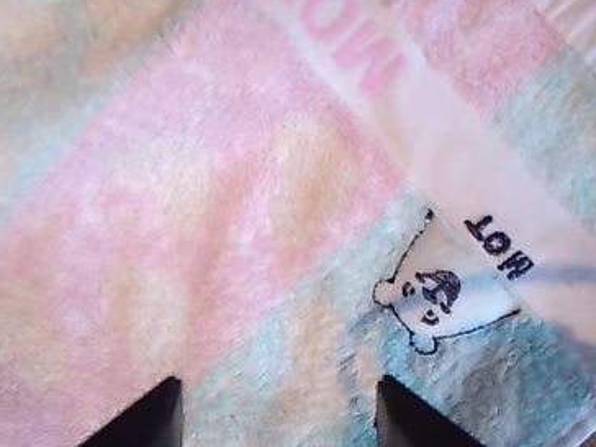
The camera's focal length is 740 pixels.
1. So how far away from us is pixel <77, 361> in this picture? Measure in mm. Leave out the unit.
231
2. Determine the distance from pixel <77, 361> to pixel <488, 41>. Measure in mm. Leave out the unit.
154
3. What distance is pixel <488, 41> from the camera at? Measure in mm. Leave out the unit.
198
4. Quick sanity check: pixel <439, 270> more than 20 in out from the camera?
Nope.
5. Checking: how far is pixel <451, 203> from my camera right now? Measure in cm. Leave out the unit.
20.1
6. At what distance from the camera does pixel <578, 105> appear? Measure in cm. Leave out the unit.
19.3
